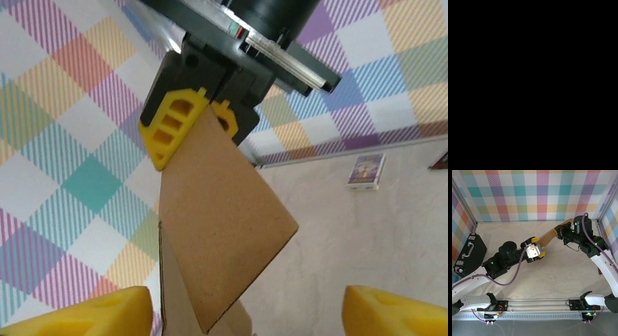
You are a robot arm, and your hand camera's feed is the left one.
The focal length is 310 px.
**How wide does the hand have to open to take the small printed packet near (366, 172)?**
6.1 cm

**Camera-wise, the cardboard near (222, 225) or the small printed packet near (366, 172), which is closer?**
The cardboard

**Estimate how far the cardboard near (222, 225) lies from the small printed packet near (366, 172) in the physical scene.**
58.0 cm

